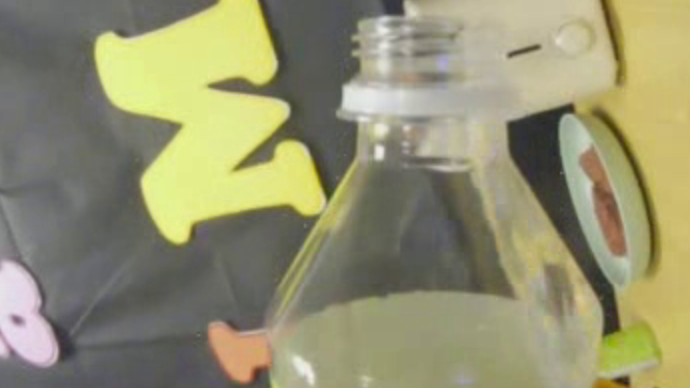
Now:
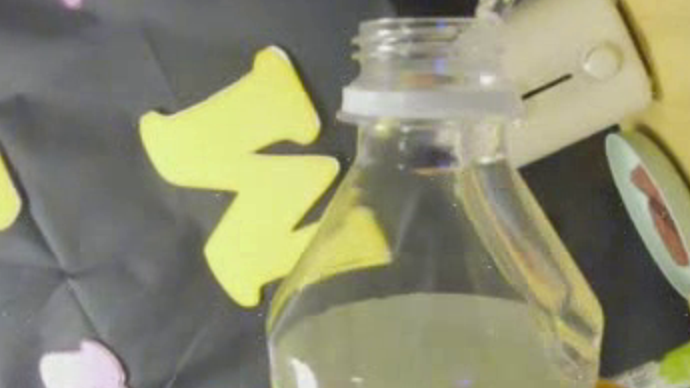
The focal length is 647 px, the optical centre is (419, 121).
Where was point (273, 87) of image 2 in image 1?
[235, 22]
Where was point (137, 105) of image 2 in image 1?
[96, 24]
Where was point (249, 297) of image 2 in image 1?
[179, 233]
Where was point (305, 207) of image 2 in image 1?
[249, 148]
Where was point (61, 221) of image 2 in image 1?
[0, 134]
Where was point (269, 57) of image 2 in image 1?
out of view
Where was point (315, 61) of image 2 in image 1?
[281, 0]
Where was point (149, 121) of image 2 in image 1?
[105, 42]
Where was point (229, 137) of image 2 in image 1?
[183, 67]
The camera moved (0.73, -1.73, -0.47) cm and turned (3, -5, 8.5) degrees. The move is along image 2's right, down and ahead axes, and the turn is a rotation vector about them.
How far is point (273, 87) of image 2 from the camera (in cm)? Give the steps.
Same point in image 1: (235, 22)
Lens distortion: too large to triangulate
Depth: about 83.5 cm
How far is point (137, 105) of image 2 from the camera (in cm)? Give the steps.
Same point in image 1: (96, 24)
Lens distortion: too large to triangulate
Depth: about 85.6 cm
